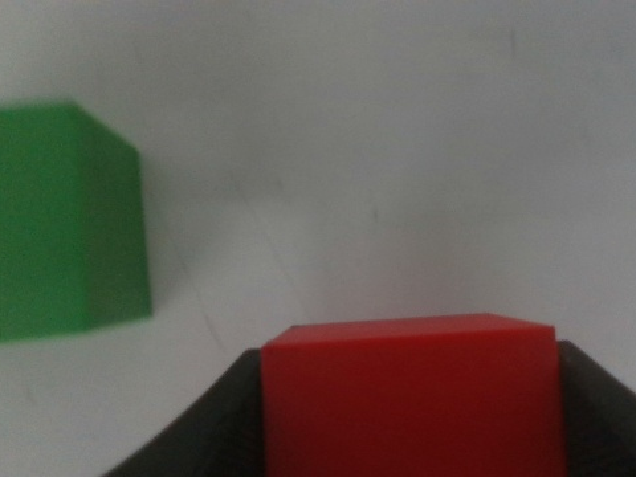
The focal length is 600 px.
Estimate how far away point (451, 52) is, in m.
0.19
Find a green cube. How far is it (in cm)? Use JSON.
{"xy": [56, 245], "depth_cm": 12.7}
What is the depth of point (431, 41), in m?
0.19
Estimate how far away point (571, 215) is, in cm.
19.5
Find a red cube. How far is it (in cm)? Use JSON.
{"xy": [419, 396], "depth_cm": 10.6}
